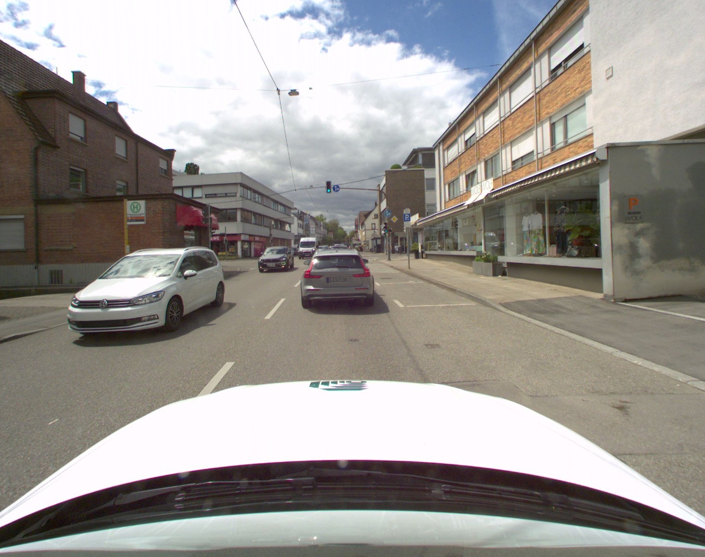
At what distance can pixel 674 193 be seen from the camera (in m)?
7.91

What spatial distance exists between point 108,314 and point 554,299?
31.0ft

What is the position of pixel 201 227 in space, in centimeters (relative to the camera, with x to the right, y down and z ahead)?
(-900, -300, 2014)

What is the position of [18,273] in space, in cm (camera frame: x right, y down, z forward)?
(-1645, -21, 1636)

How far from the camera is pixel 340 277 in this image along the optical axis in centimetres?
813

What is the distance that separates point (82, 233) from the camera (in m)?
16.3

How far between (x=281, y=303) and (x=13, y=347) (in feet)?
17.9

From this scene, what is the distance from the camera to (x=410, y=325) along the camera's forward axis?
7009mm

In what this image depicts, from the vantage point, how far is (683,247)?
8.01 m

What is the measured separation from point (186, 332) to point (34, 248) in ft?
52.9

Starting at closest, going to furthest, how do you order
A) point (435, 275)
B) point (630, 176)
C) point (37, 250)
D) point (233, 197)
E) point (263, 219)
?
point (630, 176), point (435, 275), point (37, 250), point (233, 197), point (263, 219)

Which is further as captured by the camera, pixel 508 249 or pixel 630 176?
pixel 508 249

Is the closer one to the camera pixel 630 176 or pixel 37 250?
pixel 630 176

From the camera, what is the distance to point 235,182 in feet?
159

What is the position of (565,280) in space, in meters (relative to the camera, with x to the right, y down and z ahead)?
(5.96, 0.02, 10.29)

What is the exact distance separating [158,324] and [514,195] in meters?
11.8

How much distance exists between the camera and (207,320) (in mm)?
7616

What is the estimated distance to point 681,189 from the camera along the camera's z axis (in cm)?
792

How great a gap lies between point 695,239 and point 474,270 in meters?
8.01

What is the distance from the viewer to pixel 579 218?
10.9 metres

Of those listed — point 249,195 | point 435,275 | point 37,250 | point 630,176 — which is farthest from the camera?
point 249,195

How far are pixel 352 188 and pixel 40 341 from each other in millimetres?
24251
